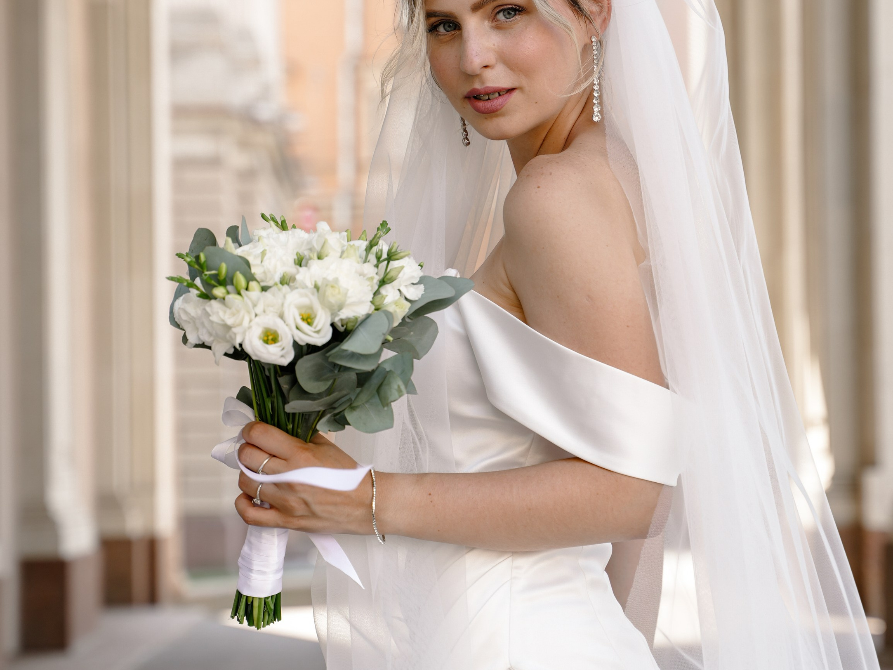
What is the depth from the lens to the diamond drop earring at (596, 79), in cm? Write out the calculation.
Edges: (596, 36), (597, 122)
True span across the line of sight ≈ 7.3 cm
Apparent span = sqrt((597 - 596)^2 + (122 - 36)^2) = 86 px
Focal length ≈ 2810 px
Distance = focal length * true span / apparent span = 2810 * 7.3 / 86 = 238.5 cm
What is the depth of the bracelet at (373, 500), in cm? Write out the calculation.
Edges: (369, 471), (381, 543)
True span across the line of sight ≈ 6.0 cm
Apparent span = sqrt((381 - 369)^2 + (543 - 471)^2) = 73 px
Distance = focal length * true span / apparent span = 2810 * 6.0 / 73 = 231.0 cm
